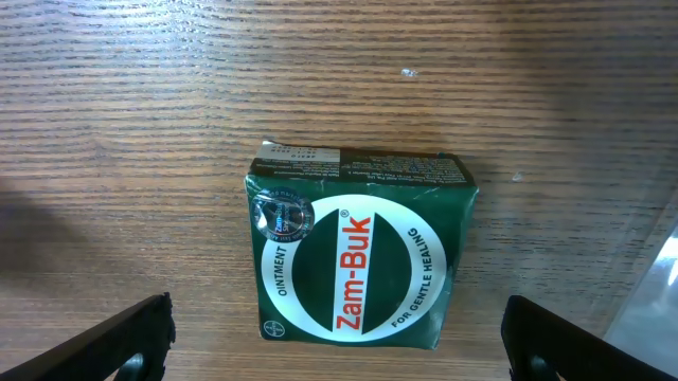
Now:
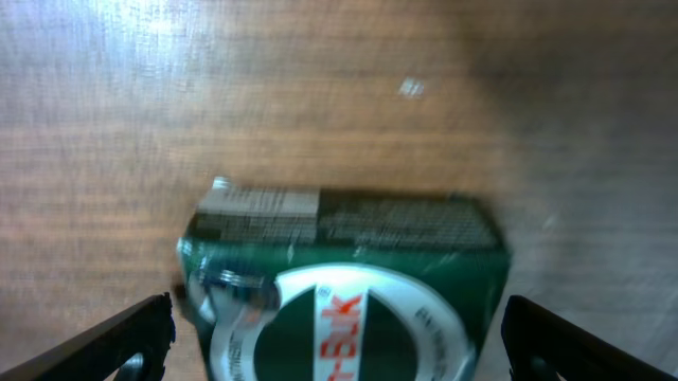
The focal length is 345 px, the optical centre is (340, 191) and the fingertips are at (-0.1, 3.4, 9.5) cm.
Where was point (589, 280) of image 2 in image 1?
[549, 226]
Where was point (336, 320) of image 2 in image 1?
[353, 235]
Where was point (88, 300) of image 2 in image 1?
[159, 237]
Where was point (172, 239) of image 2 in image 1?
[228, 187]
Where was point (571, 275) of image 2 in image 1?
[534, 221]
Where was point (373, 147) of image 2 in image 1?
[380, 117]
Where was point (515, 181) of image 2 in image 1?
[487, 143]
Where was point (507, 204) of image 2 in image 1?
[481, 161]
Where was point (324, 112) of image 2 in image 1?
[345, 90]
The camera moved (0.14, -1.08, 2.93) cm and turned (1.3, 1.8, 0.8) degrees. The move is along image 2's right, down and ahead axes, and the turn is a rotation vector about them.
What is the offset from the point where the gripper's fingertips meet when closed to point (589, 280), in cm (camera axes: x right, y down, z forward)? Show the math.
Match in image 1: (549, 226)
Lens distortion: small
Without the rotation = (549, 226) rotated by (-1.3, -1.8, -0.8) degrees = (535, 230)
Disparity in x = 535 - 589 = -54 px
Pixels from centre = 535 - 340 = 195 px
Depth = (focal length · move right - pixels from centre · move ahead) / disparity = (345 · 0.14 - 195 · 2.93) / (-54) = (48.3 - 571.35) / (-54) = -523.05 / (-54) = 9.7 cm
Right of the camera = (x - centre x) · depth / focal length = (589 - 340) · 9.7 / 345 = 7.0 cm
Down from the camera = (y - centre y) · depth / focal length = (280 - 191) · 9.7 / 345 = 2.5 cm
Offset = (right, down, depth) - fingertips = (7.0, 2.5, 9.7) - (-0.1, 3.4, 9.5) = (7.1, -0.9, 0.2) cm
Is that point where the fingertips would close? no
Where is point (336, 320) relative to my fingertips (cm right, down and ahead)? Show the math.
Match in image 1: (353, 235)
Lens distortion: small
Without the rotation = (353, 235) rotated by (-1.3, -1.8, -0.8) degrees = (343, 243)
Disparity in y = 243 - 320 = -77 px
Pixels from centre = 243 - 191 = 52 px
Depth = (focal length · move down - pixels from centre · move ahead) / disparity = (345 · (-1.08) - 52 · 2.93) / (-77) = (-372.6 - 152.36) / (-77) = -524.96 / (-77) = 6.8 cm
Right of the camera = (x - centre x) · depth / focal length = (336 - 340) · 6.8 / 345 = -0.1 cm
Down from the camera = (y - centre y) · depth / focal length = (320 - 191) · 6.8 / 345 = 2.5 cm
Offset = (right, down, depth) - fingertips = (-0.1, 2.5, 6.8) - (-0.1, 3.4, 9.5) = (0.0, -0.9, -2.7) cm
Is that point where the fingertips would close? no
